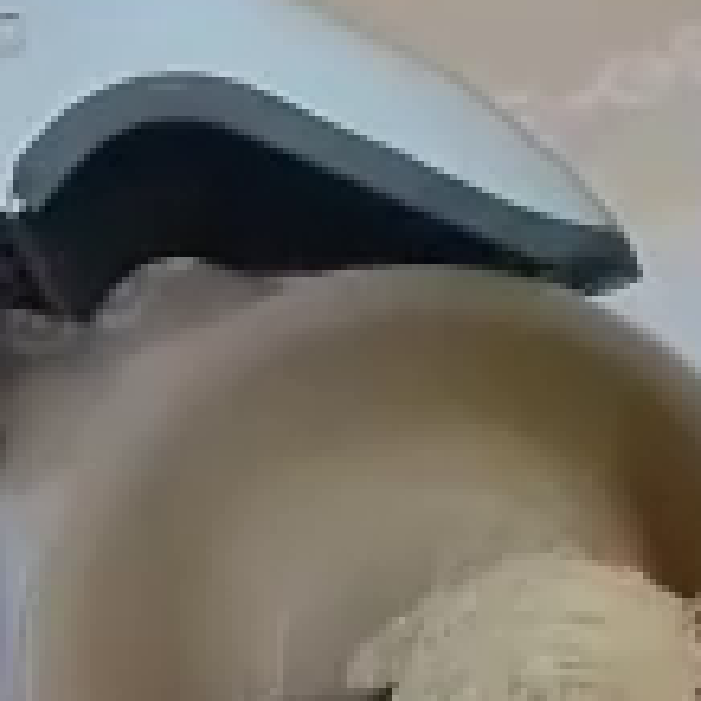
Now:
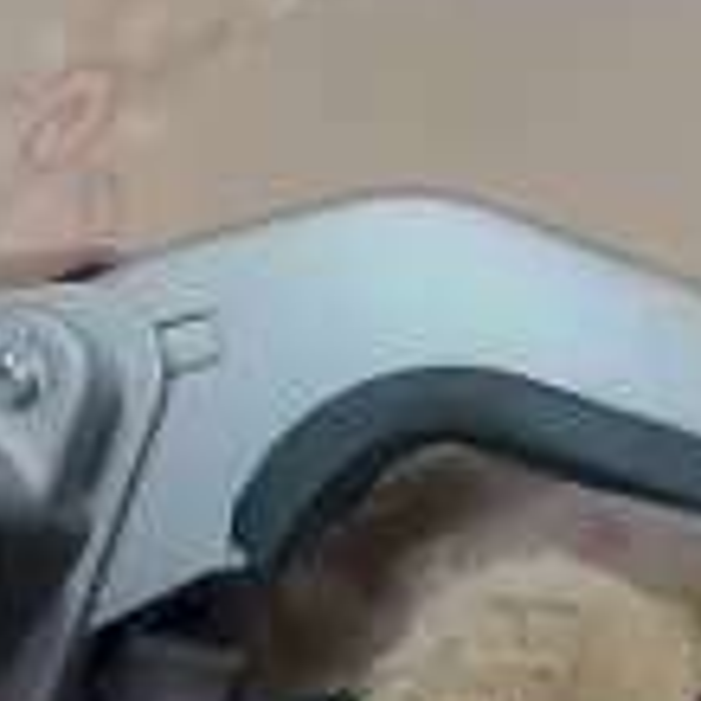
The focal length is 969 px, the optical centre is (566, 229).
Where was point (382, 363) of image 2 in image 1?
[151, 67]
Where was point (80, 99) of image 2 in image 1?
out of view
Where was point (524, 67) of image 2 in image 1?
out of view
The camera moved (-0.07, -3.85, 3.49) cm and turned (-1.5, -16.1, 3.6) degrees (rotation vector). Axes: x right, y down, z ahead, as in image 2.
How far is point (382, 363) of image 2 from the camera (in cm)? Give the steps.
Match in image 1: (151, 67)
Lens distortion: too large to triangulate
Depth by eye ≈ 10.7 cm
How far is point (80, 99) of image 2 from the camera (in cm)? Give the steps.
Match in image 1: out of view, so can't triangulate
Depth by eye ≈ 29.3 cm
